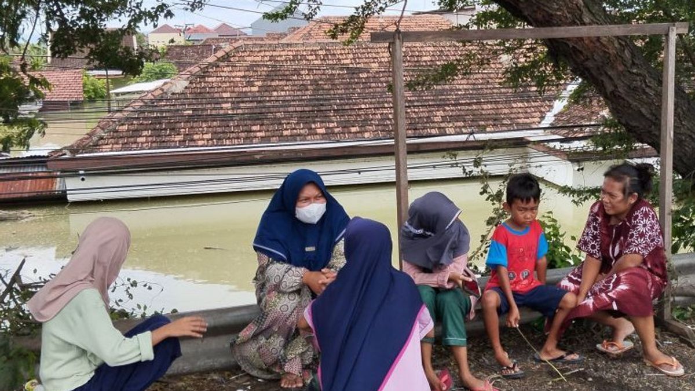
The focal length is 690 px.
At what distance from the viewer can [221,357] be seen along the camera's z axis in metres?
3.64

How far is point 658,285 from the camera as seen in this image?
3744mm

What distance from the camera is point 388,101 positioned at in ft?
53.3

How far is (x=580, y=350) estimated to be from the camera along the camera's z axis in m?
3.90

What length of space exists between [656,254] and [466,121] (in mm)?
11955

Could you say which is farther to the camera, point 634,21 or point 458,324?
point 634,21

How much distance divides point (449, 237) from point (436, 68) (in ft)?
9.86

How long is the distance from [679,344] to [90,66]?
3.99 m

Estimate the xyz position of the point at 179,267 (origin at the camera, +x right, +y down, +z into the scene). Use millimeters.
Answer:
(-2797, 1203, 11398)

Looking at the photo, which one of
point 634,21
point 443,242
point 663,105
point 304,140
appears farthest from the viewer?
point 304,140

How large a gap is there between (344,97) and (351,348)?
13.5 meters

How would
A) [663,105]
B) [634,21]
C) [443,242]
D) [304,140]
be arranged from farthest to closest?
[304,140] > [634,21] > [663,105] > [443,242]

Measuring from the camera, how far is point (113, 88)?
36.7 meters

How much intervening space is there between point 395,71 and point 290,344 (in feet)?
4.94

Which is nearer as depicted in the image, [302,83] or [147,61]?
[147,61]

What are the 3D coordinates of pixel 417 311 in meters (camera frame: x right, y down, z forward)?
(0.28, 0.46, 2.71)

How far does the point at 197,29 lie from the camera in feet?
233

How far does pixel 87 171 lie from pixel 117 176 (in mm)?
2066

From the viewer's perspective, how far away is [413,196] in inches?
607

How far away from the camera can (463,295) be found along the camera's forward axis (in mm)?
3494

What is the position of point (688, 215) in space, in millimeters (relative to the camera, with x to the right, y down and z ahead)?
(2522, 150, 5074)

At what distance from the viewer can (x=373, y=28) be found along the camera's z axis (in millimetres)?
15055
